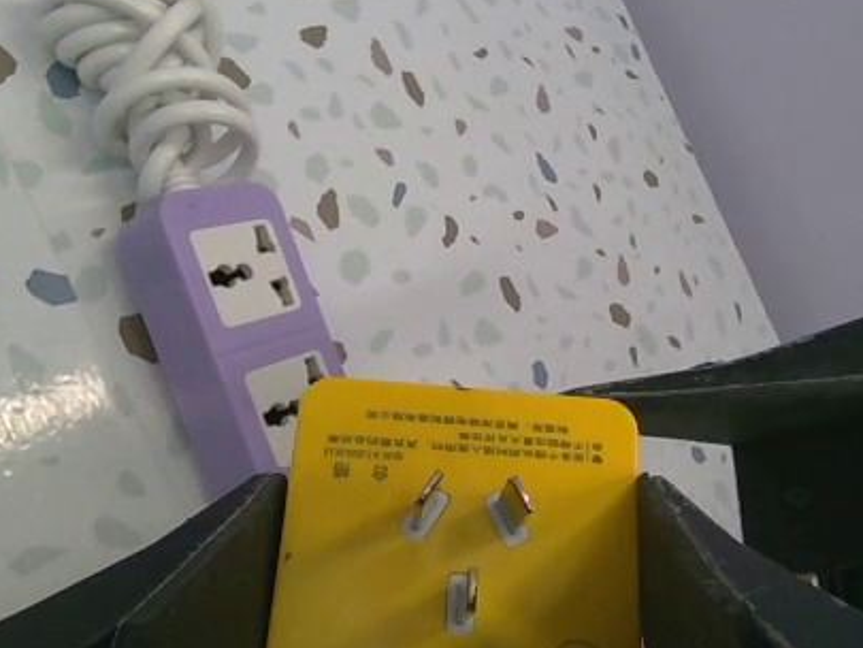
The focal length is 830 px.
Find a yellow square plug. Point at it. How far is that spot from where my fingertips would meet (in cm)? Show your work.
Where the fingertips would meet: pixel (457, 491), depth: about 14.8 cm
Yellow square plug: pixel (454, 602), depth: about 13.0 cm
Ahead = object depth - fingertip depth = 13.0 - 14.8 = -1.8 cm
Right of the fingertips: about 0.1 cm
Down from the fingertips: about 1.5 cm
Distance = sqrt(ahead^2 + right^2 + down^2) = sqrt((-1.8)^2 + 0.1^2 + 1.5^2) = 2.3 cm
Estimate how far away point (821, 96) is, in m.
0.63
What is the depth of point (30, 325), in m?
0.26
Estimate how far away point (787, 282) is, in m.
0.68
